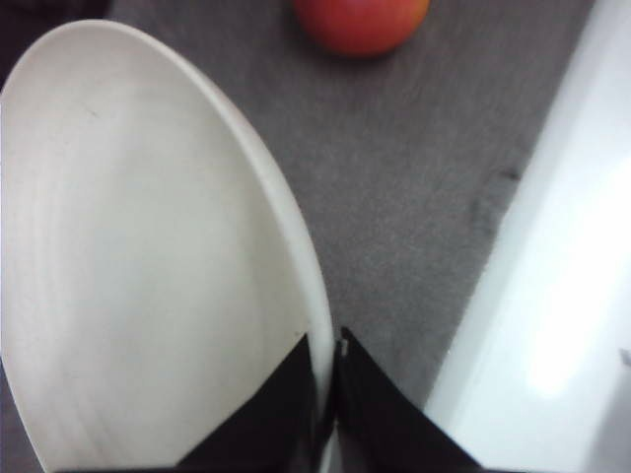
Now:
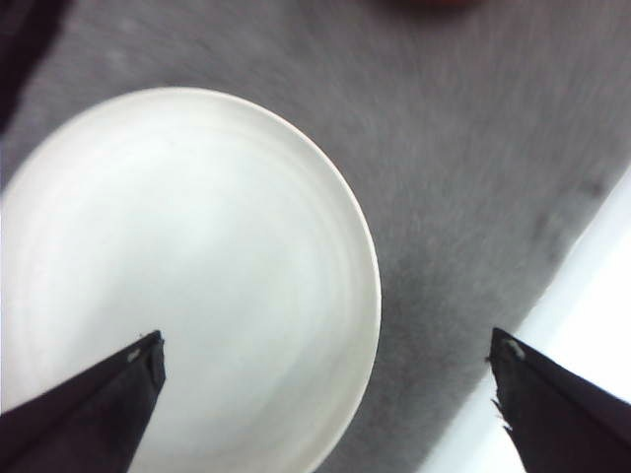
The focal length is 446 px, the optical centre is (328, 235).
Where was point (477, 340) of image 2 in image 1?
[443, 308]
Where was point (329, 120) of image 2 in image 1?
[298, 157]
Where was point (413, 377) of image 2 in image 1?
[399, 347]
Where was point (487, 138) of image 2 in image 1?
[422, 150]
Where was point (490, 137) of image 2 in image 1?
[424, 149]
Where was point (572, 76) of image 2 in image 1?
[477, 92]
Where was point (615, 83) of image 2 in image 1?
[511, 92]
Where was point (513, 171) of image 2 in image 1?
[446, 172]
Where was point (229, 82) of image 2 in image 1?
hidden
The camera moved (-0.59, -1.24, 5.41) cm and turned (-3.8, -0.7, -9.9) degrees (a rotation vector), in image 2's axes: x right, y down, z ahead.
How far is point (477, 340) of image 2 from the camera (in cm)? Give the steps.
Same point in image 1: (443, 308)
Lens distortion: small
Corrected for the turn = (443, 308) rotated by (3.8, 0.7, 9.9) degrees = (436, 297)
Disparity in y = 297 − 340 = -43 px
Pixels from centre = 297 − 235 = 62 px
Depth = (focal length × move down − pixels from centre × move ahead) / disparity = (446 × (-1.24) − 62 × 5.41) / (-43) = (-553.04 − 335.42) / (-43) = -888.46 / (-43) = 20.7 cm
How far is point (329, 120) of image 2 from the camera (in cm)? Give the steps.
Same point in image 1: (298, 157)
Lens distortion: small
Corrected for the turn = (298, 157) rotated by (3.8, 0.7, 9.9) degrees = (320, 123)
Disparity in x = 320 − 329 = -9 px, too small to triangulate
Estimated depth ≈ 23.0 cm
